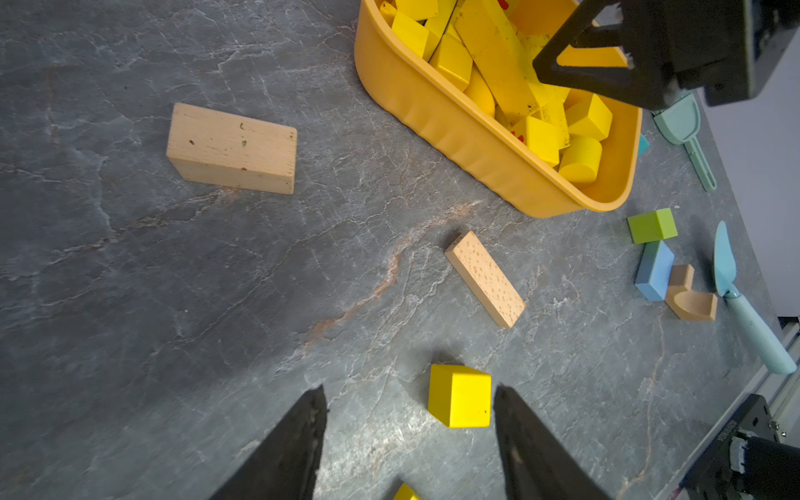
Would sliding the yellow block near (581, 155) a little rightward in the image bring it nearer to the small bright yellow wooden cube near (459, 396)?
no
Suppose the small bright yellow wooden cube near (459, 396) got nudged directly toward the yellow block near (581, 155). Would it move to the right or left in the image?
right
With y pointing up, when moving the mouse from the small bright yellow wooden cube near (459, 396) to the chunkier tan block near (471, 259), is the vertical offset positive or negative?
positive
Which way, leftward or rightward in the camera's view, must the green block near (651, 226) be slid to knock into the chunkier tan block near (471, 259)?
leftward
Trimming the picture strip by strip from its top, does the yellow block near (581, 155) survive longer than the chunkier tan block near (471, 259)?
no
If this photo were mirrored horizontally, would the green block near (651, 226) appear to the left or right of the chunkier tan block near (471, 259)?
left
